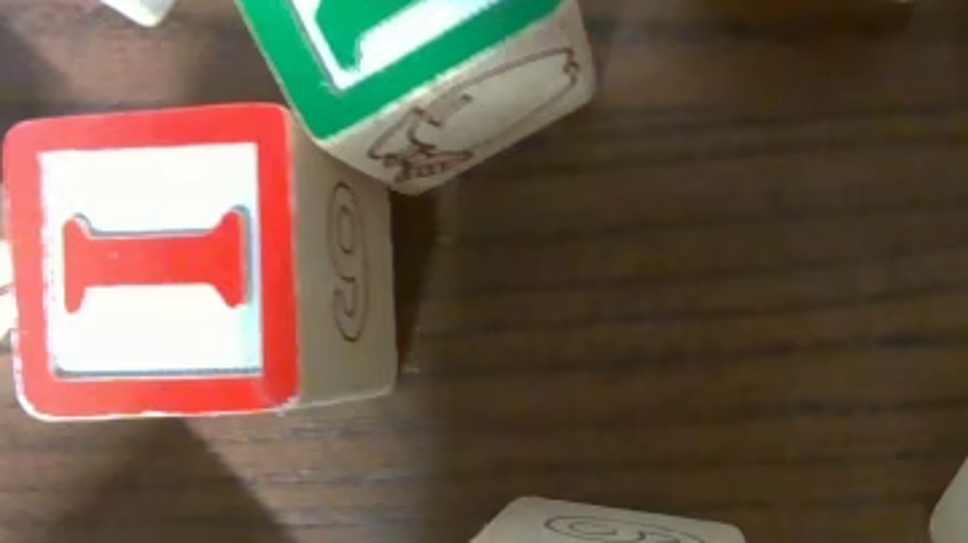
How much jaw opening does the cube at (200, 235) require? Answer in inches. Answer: 1.6 inches
